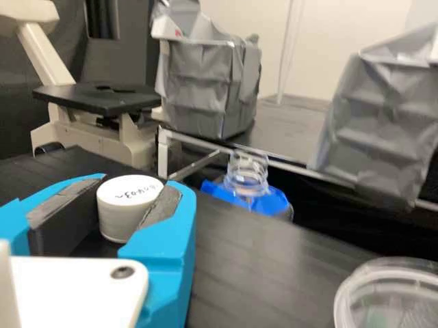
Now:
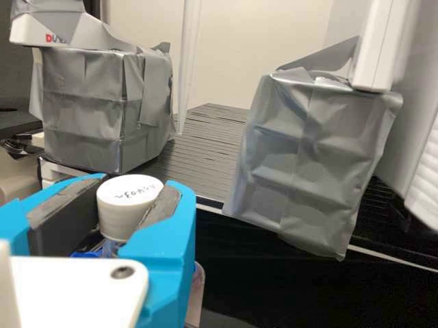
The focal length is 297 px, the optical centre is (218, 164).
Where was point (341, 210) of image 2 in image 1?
[414, 165]
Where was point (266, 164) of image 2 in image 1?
[349, 126]
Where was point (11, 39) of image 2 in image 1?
[153, 34]
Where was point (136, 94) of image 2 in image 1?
[238, 76]
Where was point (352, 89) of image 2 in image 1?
[428, 66]
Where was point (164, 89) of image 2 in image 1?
[256, 73]
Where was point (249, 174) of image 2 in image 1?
[333, 135]
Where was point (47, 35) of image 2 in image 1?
[176, 31]
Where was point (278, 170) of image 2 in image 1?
[359, 131]
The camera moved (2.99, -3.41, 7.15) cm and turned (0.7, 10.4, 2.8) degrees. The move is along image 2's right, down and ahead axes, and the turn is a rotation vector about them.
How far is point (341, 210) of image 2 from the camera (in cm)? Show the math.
Match in image 1: (414, 165)
Lens distortion: small
Corrected for the turn = (414, 165) rotated by (-0.7, -10.4, -2.8) degrees = (344, 161)
Shift in y = 161 - 210 = -49 px
Pixels from centre = 161 - 164 = -3 px
Depth = (focal length * move down - pixels from centre * move ahead) / shift = (297 * (-3.41) - (-3) * 7.15) / (-49) = (-1012.77 - (-21.45)) / (-49) = -991.32 / (-49) = 20.2 cm
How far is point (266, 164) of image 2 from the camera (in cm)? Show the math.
Match in image 1: (349, 126)
Lens distortion: small
Corrected for the turn = (349, 126) rotated by (-0.7, -10.4, -2.8) degrees = (287, 127)
Shift in y = 127 - 164 = -37 px
Pixels from centre = 127 - 164 = -37 px
Depth = (focal length * move down - pixels from centre * move ahead) / shift = (297 * (-3.41) - (-37) * 7.15) / (-37) = (-1012.77 - (-264.55)) / (-37) = -748.22 / (-37) = 20.2 cm
